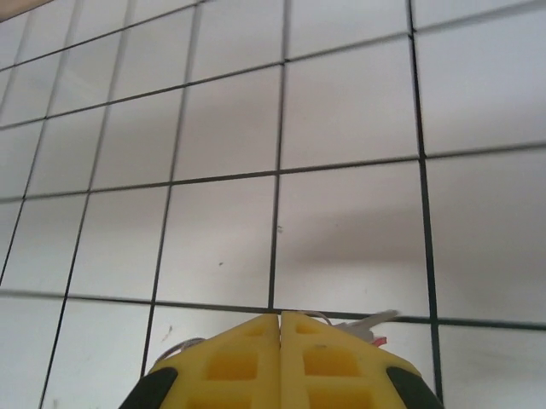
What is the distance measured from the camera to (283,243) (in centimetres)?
23.5

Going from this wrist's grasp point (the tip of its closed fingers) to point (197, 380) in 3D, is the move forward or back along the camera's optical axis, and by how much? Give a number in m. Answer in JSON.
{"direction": "back", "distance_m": 0.033}

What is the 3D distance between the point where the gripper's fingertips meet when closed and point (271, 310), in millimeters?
136

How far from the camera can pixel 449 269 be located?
19.2cm

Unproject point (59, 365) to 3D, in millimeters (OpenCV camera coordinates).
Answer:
(-179, 132, 280)

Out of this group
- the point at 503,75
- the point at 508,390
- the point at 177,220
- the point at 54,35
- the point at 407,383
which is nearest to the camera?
the point at 407,383

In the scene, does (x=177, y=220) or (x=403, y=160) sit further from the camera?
(x=177, y=220)

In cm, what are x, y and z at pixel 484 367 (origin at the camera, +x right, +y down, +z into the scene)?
(11.0, 8.3, 17.3)

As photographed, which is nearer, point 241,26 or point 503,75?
point 503,75

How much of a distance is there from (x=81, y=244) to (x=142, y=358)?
12.8 centimetres

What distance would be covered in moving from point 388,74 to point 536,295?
166 millimetres

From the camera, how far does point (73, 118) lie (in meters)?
0.37

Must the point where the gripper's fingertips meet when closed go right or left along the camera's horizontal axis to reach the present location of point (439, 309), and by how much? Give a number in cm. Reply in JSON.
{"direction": "right", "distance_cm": 9.2}

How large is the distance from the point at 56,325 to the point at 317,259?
0.792 feet

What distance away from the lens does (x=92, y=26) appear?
0.41 m

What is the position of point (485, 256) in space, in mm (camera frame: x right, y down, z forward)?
(119, 27, 187)

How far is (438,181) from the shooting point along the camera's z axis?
8.19 inches

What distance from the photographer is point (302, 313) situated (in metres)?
0.22

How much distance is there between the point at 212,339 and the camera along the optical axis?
7.5 cm

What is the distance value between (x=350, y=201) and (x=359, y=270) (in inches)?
1.82

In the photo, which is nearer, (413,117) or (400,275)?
(400,275)

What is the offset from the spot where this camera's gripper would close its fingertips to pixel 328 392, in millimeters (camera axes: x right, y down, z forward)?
(8, -3, -36)

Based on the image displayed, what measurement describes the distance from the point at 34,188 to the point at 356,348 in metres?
0.41

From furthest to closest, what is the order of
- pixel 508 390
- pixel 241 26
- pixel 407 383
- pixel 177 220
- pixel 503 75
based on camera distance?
1. pixel 241 26
2. pixel 177 220
3. pixel 503 75
4. pixel 508 390
5. pixel 407 383

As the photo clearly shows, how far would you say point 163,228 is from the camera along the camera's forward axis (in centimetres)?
28.0

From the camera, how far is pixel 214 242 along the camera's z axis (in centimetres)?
25.7

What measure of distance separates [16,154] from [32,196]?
0.248ft
